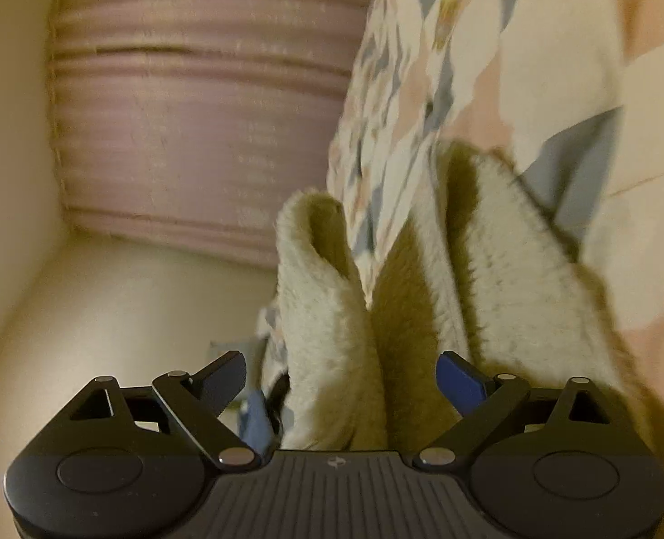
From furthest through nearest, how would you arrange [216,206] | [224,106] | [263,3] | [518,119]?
[216,206], [224,106], [263,3], [518,119]

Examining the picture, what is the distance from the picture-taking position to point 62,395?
1431 mm

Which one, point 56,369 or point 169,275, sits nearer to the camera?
point 56,369

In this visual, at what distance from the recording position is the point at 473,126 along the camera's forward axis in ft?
0.872

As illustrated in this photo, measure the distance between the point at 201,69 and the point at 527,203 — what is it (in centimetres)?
204.0

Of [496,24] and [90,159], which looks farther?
[90,159]

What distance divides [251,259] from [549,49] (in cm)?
246.8

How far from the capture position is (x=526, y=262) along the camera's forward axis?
152mm

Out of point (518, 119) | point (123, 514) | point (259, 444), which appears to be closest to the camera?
point (123, 514)

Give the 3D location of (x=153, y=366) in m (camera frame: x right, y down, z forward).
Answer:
(-1.071, 0.571, 1.769)

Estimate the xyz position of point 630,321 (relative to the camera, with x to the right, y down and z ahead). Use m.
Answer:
(0.112, 0.018, 0.089)

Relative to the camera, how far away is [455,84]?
0.311m

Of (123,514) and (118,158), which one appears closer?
(123,514)

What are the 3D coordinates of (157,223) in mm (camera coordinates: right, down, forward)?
(-1310, -358, 2298)

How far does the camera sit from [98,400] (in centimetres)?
7.0

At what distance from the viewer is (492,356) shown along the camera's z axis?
0.493 ft

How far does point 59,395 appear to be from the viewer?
1430mm

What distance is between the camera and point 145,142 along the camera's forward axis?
1.921 meters

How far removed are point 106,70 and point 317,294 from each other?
2399mm

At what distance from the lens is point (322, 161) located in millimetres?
2044

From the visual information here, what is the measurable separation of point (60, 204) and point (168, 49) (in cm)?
162.3

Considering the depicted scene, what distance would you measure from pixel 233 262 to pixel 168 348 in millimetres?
907

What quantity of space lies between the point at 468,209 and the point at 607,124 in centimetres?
11.2
